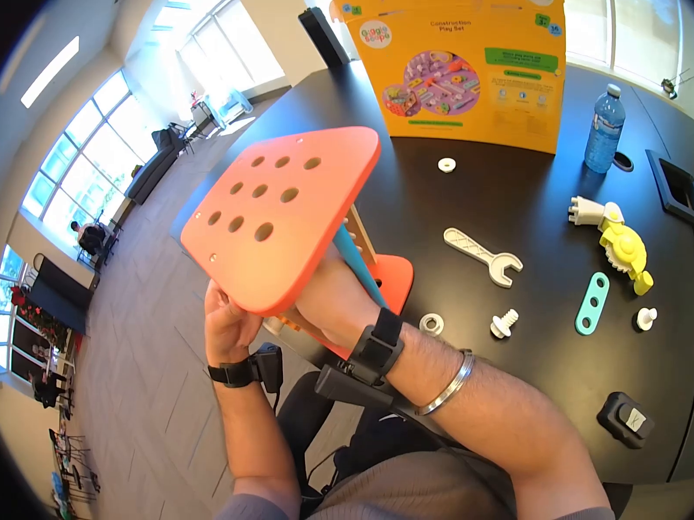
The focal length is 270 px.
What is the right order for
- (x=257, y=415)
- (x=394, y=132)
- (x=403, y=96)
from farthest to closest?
(x=394, y=132) > (x=403, y=96) > (x=257, y=415)

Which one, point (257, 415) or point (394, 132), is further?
point (394, 132)

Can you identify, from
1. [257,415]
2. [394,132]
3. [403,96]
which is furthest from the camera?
[394,132]

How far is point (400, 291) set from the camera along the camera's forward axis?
377 millimetres

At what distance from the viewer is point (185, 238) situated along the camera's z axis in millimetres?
222

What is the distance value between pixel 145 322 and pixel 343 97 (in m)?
2.507

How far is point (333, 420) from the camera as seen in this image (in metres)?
0.953

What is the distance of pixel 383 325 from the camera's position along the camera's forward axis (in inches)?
8.46

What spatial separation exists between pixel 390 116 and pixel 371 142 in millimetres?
411

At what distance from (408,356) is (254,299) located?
0.131 meters

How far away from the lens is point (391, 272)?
39.2 centimetres

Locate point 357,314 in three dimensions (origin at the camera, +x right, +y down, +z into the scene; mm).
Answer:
(8, 45, 218)

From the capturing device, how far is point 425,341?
0.211 m

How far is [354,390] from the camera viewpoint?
221 millimetres

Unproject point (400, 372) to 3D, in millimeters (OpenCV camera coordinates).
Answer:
(44, 96, 210)

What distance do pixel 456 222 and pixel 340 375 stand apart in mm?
486

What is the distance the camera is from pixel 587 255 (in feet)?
1.148

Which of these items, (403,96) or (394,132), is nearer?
(403,96)

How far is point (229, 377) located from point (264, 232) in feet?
0.765

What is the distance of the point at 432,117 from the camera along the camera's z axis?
0.484m

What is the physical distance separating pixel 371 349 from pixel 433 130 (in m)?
0.494

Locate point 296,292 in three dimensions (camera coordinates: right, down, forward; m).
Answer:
(-0.030, 0.019, 0.156)
